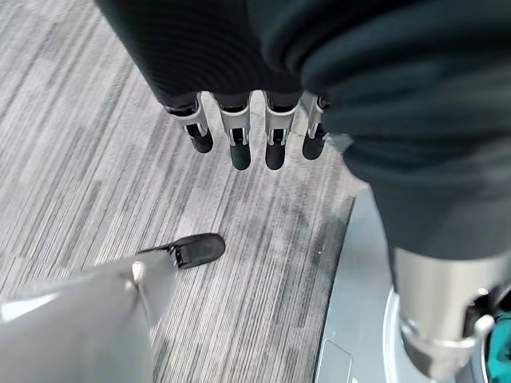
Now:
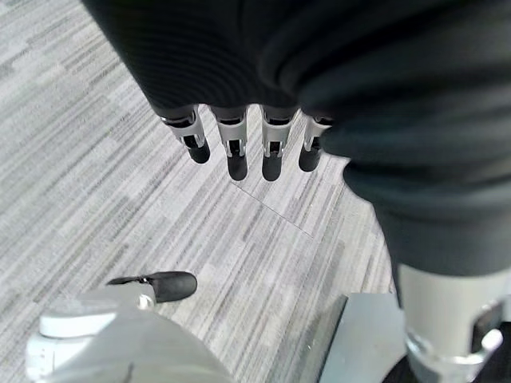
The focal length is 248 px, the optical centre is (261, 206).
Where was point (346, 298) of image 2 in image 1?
[353, 198]
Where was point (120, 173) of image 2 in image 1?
[64, 102]
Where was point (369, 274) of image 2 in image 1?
hidden
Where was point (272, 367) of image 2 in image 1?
[284, 276]
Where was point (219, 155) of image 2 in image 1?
hidden
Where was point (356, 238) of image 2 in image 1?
hidden
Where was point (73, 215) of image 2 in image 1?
[27, 160]
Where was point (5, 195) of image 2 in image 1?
out of view
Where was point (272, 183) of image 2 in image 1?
hidden
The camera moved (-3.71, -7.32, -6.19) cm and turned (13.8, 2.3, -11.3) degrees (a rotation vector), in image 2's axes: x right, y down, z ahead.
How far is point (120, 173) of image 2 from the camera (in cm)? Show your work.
Match in image 1: (64, 102)
Lens distortion: small
With the camera's turn undone = (64, 102) rotated by (-13.8, -2.3, 11.3) degrees = (82, 130)
Shift in y = 130 - 173 = -43 px
Pixels from centre = 130 - 206 = -76 px
Depth = (focal length * move down - pixels from centre * move ahead) / shift = (248 * (-7.32) - (-76) * (-6.19)) / (-43) = (-1815.36 - 470.44) / (-43) = -2285.8 / (-43) = 53.2 cm
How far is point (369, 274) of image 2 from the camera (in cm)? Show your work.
Match in image 1: hidden, so can't triangulate
Depth by eye ~ 69.9 cm
